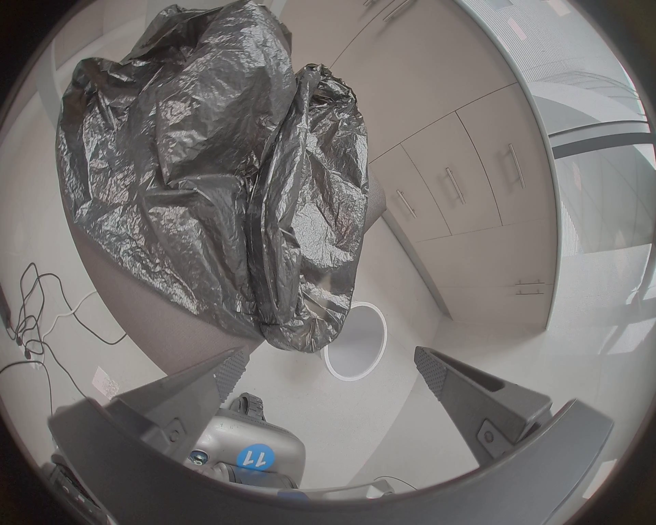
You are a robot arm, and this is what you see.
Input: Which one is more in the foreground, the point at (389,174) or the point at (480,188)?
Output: Weighing the point at (389,174) against the point at (480,188) for camera distance, the nearer is the point at (480,188).
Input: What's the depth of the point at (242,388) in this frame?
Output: Along the camera's viewing axis, the point at (242,388) is 502 mm out.
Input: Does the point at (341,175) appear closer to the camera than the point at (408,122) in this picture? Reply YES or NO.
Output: YES
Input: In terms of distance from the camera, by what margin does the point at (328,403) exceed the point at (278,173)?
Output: Compared with the point at (278,173), the point at (328,403) is farther from the lens by 532 mm.
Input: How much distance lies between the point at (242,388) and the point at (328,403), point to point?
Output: Taking depth into account, the point at (242,388) and the point at (328,403) are 399 mm apart.
